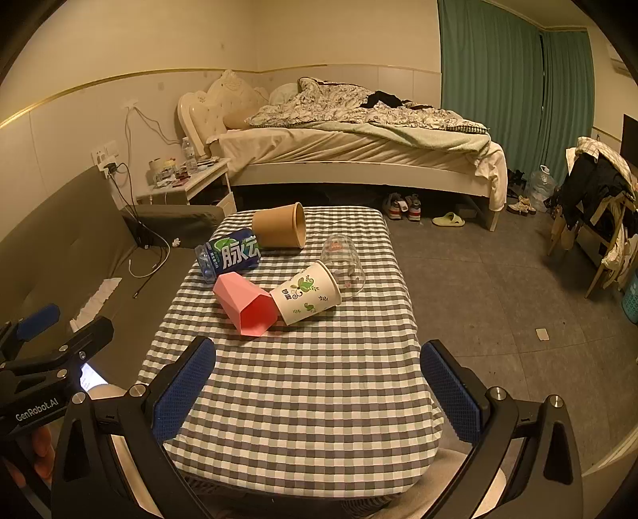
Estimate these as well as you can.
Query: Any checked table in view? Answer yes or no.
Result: yes
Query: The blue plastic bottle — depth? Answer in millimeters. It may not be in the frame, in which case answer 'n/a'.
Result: 394
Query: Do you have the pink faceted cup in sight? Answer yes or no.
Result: yes
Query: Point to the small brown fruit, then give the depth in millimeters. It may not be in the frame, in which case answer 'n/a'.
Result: n/a
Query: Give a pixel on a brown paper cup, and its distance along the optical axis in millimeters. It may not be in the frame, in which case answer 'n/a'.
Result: <279, 231>, 434 millimeters
